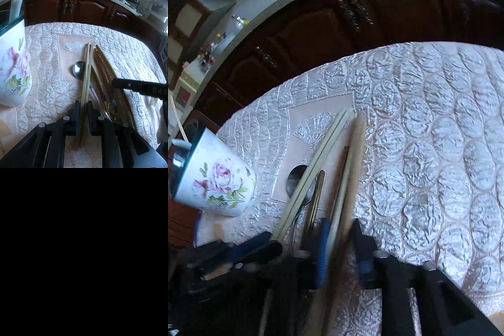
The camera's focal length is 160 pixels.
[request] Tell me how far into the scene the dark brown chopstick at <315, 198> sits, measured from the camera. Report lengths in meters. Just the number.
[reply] 0.149
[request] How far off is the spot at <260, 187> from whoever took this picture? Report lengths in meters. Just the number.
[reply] 0.206
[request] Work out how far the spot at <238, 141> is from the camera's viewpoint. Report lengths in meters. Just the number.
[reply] 0.281
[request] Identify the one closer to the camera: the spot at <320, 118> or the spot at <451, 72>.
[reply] spot at <451, 72>
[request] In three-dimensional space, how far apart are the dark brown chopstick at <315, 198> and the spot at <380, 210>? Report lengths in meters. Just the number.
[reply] 0.062
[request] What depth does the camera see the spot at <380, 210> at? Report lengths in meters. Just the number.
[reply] 0.119
